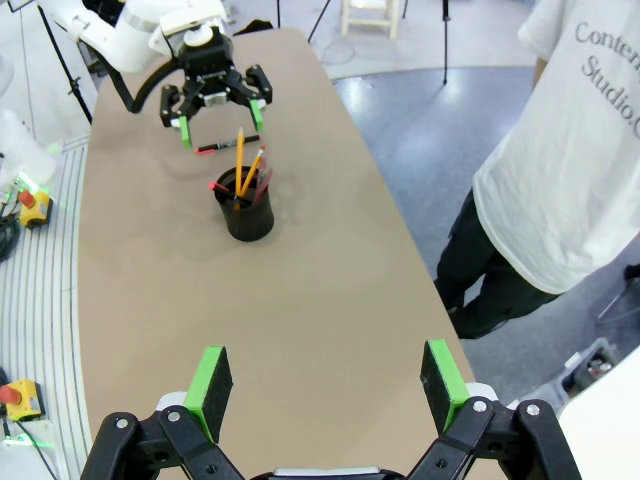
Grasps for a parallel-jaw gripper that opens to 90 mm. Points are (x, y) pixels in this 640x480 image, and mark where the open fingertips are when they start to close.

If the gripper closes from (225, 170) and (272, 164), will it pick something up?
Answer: Yes

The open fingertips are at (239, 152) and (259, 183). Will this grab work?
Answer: No

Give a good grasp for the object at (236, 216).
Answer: [[233, 149], [275, 177]]

